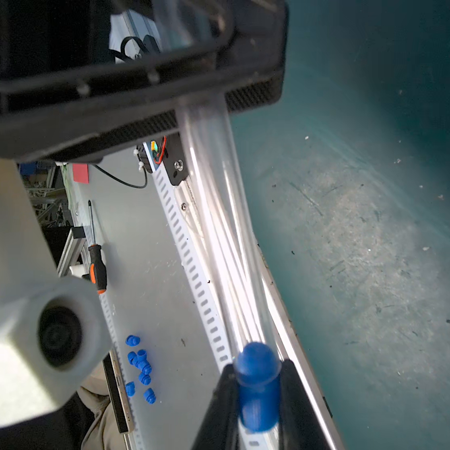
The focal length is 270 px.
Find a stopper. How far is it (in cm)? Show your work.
Pixel: (256, 368)
Edge pixels: (239, 389), (279, 384)
Size in pixels = √((279 − 239)² + (389 − 384)²) = 40 px
True size ≈ 1.2 cm
Distance = focal length × true size ÷ size in pixels = 270 × 1.2 ÷ 40 = 8.1 cm
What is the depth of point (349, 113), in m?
0.20
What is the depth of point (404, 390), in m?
0.19
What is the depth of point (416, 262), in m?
0.18
